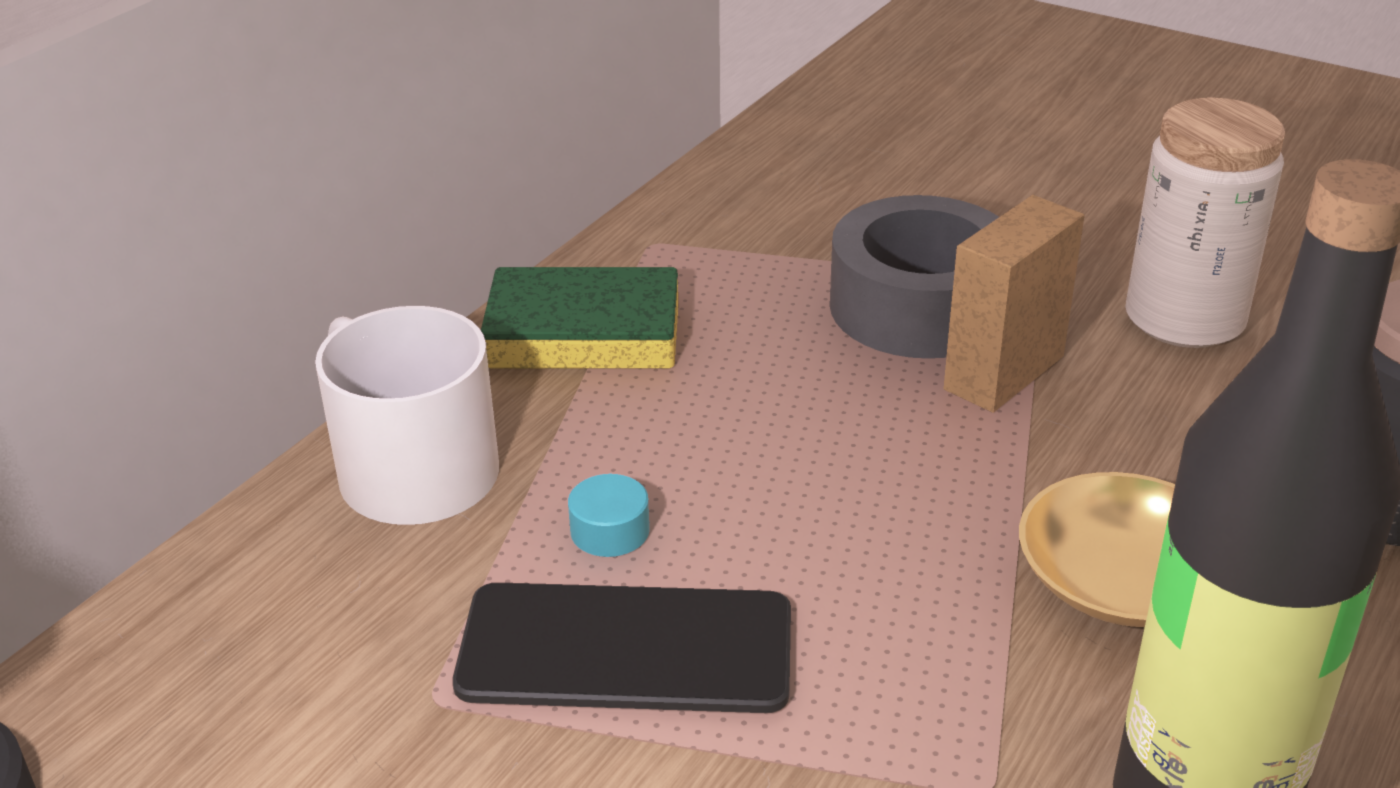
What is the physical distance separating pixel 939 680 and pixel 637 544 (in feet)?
0.562

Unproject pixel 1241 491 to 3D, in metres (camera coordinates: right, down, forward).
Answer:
(0.188, 0.034, 0.554)

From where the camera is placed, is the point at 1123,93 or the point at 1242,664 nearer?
the point at 1242,664

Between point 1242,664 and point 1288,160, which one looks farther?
point 1288,160

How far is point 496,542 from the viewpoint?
0.827 m

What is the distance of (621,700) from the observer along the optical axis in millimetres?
727

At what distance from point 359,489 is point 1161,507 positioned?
16.37 inches

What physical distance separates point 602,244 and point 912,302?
0.238 meters

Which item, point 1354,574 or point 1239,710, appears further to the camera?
point 1239,710

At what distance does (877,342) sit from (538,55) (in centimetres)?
53.6

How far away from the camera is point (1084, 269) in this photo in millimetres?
1033

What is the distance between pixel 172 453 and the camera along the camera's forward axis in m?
1.134

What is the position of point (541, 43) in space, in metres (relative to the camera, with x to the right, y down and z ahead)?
(-0.135, -0.299, 1.356)

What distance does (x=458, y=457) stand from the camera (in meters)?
0.827

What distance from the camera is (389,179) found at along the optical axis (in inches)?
48.91

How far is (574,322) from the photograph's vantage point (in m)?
0.940

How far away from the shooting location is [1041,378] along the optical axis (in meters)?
0.937

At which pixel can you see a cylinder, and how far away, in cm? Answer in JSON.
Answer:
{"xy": [608, 515], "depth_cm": 80.6}
